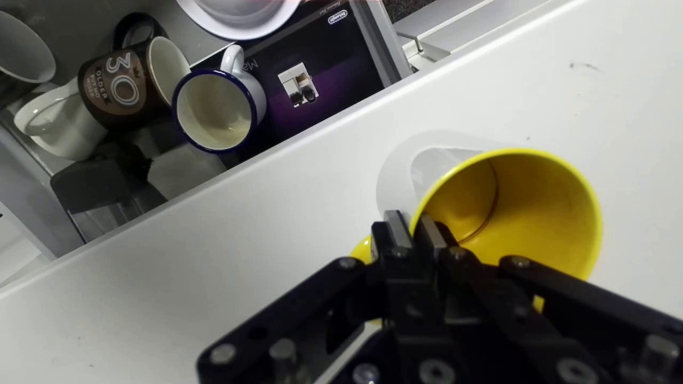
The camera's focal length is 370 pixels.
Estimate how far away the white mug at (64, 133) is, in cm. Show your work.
Real size: about 8.8 cm
Endpoints: (42, 94), (80, 160)
Apparent size = sqrt((80 - 42)^2 + (160 - 94)^2) = 76 px
Depth = focal length * real size / apparent size = 370 * 8.8 / 76 = 42.8 cm
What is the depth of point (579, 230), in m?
0.167
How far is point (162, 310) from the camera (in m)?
0.367
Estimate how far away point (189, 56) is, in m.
0.449
